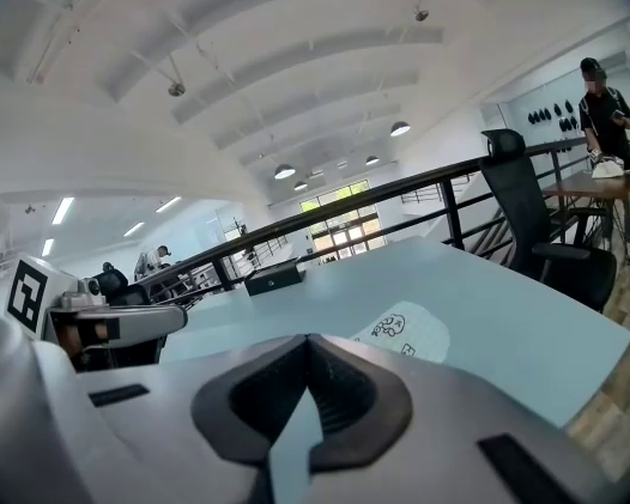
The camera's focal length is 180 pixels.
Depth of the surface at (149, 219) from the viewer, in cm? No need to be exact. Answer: about 432 cm
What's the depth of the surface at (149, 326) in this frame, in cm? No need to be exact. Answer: about 12 cm
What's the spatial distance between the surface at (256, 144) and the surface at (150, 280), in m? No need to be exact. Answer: about 4.79 m
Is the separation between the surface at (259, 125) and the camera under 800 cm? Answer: yes
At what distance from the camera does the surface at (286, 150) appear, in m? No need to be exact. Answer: about 5.35 m
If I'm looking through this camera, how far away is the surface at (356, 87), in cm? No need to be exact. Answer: about 347 cm
